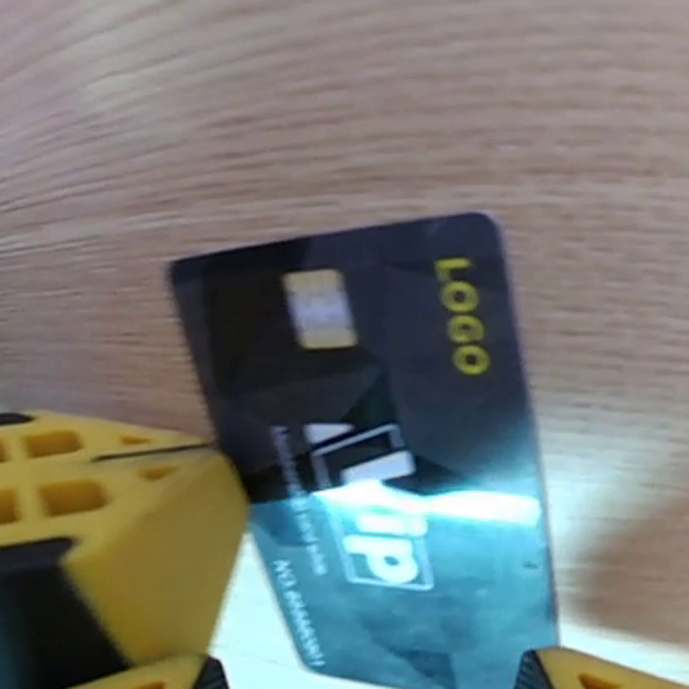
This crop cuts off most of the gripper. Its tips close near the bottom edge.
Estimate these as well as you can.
### which direction should the robot hand go, and how much, to face the dark credit card near (360, 353) straight on
Answer in cm.
0.3 cm left, 4.0 cm up.

### What advance is still needed to bring the fingertips level with the dark credit card near (360, 353) (cm)?
2.5 cm.

